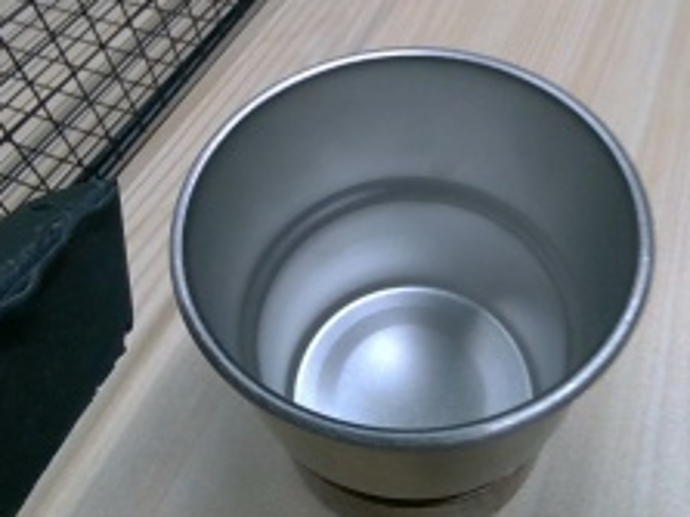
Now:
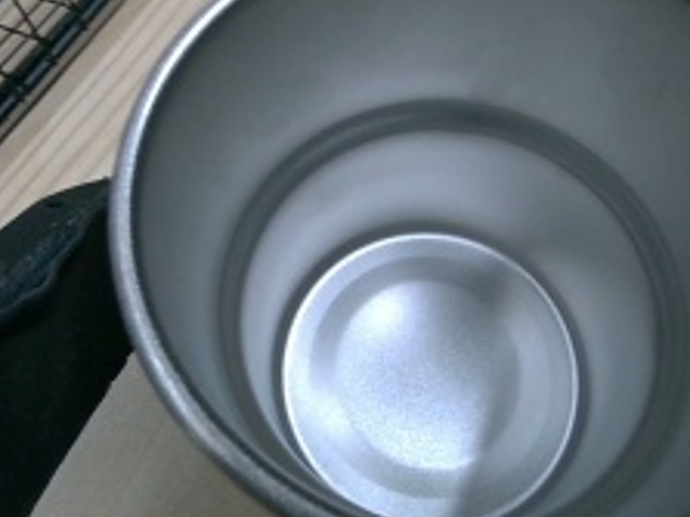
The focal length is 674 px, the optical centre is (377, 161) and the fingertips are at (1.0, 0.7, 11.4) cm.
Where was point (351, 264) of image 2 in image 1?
[349, 313]
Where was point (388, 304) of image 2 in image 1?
[379, 344]
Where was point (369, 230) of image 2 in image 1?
[362, 285]
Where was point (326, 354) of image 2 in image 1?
[330, 383]
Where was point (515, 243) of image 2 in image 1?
[474, 288]
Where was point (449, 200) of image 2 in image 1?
[422, 258]
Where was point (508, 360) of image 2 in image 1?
[475, 382]
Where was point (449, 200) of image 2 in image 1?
[422, 258]
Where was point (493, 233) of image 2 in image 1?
[457, 282]
